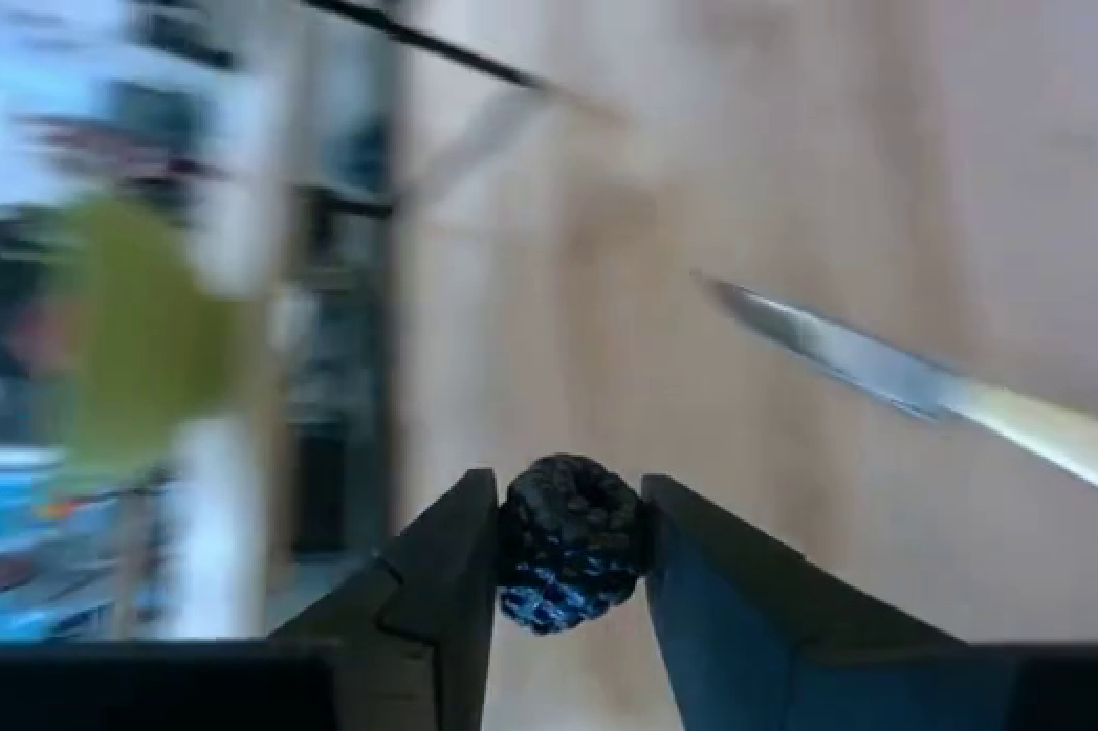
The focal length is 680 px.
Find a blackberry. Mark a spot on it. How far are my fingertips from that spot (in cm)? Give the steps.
Where the fingertips would meet: pixel (569, 502), depth ≈ 11.0 cm
Blackberry: pixel (573, 522), depth ≈ 9.4 cm
Forward = object depth - fingertip depth = 9.4 - 11.0 = -1.6 cm
Right of the fingertips ≈ -0.1 cm
Down from the fingertips ≈ 0.0 cm
Distance = sqrt(forward^2 + right^2 + down^2) = sqrt((-1.6)^2 + (-0.1)^2 + 0.0^2) = 1.6 cm
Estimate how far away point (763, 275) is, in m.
0.255
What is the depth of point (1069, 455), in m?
0.164
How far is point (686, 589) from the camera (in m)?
0.083
